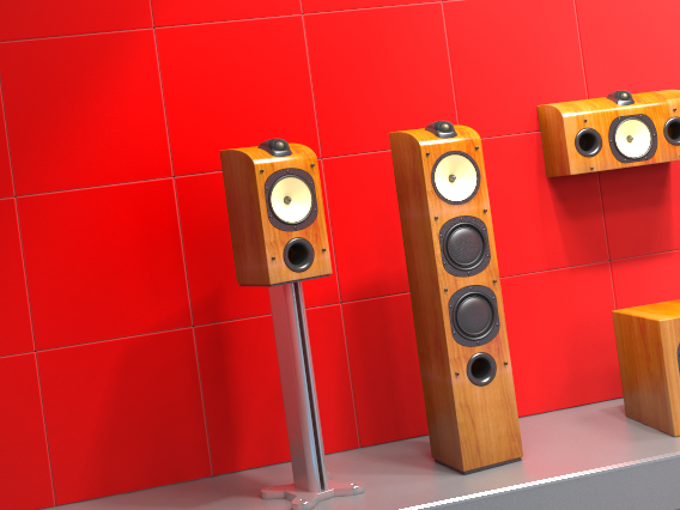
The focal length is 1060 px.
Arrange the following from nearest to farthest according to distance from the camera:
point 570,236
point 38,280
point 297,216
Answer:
point 297,216, point 38,280, point 570,236

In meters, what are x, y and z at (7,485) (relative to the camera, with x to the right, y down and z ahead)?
(-1.05, 0.72, 3.50)

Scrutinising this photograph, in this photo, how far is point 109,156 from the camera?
352 centimetres

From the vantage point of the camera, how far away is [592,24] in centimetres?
378

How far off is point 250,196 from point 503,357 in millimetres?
898

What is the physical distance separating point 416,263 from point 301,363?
1.54 feet

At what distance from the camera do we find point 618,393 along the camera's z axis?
12.6 ft

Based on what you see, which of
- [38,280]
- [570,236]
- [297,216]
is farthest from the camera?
[570,236]

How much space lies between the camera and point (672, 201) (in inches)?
152

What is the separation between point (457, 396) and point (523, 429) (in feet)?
1.84

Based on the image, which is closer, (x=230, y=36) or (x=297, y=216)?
(x=297, y=216)

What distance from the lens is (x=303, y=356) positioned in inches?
124

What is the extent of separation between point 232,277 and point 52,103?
0.81m

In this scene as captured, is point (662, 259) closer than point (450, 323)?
No

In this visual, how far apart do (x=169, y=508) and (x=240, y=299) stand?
2.30 ft

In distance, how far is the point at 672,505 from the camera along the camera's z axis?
3.04 meters

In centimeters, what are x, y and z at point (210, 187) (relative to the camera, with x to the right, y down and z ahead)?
(-43, -23, 358)

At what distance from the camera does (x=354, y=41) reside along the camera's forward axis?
364 cm

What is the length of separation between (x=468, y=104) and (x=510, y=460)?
125cm

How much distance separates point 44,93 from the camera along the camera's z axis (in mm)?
3477

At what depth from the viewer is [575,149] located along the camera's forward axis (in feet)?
11.6

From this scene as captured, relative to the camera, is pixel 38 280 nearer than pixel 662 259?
Yes

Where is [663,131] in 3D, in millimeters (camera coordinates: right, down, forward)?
(1122, -427, 3598)
